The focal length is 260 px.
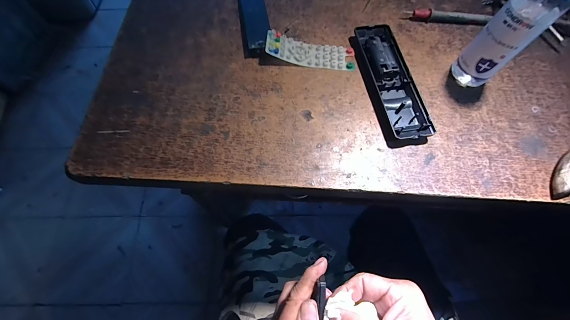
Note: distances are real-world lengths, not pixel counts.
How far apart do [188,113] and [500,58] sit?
0.294m

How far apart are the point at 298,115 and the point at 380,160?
0.087 meters

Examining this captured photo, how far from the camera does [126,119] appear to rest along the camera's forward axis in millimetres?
240

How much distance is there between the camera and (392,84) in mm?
261

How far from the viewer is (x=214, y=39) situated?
28.6 centimetres

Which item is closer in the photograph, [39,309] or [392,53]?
[392,53]

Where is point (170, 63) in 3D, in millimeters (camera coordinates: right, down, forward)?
(-119, -100, 268)

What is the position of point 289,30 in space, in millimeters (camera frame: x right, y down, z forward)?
(5, -148, 295)

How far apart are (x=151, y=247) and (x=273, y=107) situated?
0.880 metres

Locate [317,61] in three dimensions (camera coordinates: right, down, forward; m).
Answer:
(0.035, -0.105, 0.276)

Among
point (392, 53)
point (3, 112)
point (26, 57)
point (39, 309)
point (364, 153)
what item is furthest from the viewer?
point (26, 57)

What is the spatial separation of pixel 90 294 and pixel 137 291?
149 mm

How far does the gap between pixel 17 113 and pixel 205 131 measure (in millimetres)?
1435

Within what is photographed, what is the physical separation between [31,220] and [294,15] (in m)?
1.130

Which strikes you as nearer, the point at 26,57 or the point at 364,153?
the point at 364,153

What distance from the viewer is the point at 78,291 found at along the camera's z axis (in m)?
0.846

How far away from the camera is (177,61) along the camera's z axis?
27.0 cm

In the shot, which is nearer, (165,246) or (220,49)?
(220,49)

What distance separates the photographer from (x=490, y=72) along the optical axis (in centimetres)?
25.4

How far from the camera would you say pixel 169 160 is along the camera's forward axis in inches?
8.93

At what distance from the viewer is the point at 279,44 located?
26.8cm

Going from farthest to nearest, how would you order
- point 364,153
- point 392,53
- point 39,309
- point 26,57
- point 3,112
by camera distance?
point 26,57 → point 3,112 → point 39,309 → point 392,53 → point 364,153

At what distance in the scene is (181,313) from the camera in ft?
2.671
